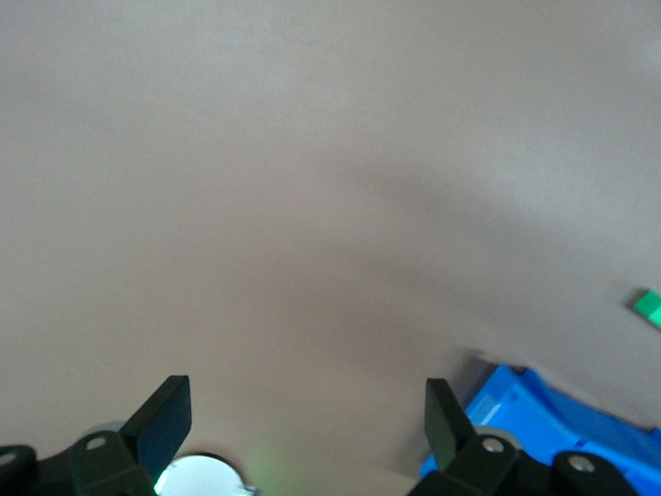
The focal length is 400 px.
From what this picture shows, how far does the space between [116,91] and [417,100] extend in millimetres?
380

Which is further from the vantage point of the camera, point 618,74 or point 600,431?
point 600,431

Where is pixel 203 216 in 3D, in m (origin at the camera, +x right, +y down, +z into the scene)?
(-0.179, -0.050, 0.553)

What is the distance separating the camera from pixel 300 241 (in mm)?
561

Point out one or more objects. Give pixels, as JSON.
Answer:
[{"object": "green cube", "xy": [649, 306]}]

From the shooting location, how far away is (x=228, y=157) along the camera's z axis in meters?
0.526

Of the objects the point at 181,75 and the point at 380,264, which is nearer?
the point at 181,75

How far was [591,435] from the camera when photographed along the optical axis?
531 millimetres

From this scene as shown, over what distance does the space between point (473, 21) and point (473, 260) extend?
303mm

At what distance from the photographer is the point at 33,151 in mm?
528

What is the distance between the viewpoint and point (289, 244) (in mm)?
563

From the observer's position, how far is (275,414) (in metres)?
0.658

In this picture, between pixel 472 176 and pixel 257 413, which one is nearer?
pixel 472 176

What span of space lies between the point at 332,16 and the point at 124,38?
9.97 inches

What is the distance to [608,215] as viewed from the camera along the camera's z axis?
1.781ft

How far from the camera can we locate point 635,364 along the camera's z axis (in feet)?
2.022

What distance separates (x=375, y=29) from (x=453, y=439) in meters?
0.482

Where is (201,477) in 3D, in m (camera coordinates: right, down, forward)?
(-0.227, 0.387, 0.682)
